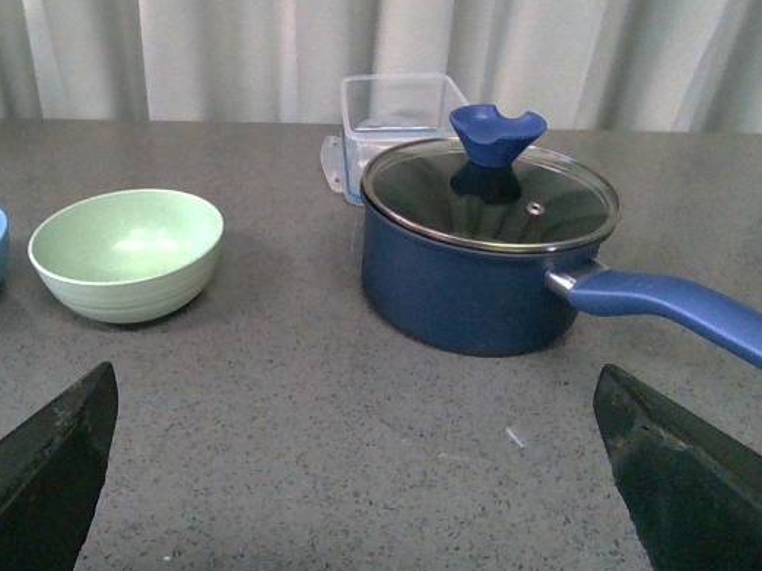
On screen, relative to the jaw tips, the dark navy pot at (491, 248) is higher.
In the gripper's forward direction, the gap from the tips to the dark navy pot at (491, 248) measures 20.8 centimetres.
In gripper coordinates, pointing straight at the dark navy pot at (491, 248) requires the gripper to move down.
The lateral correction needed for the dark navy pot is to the right.
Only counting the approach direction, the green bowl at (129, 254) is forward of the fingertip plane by 32.5 centimetres.
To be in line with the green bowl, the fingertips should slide 14.4 centimetres left.
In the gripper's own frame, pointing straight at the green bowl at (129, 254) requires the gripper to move down.
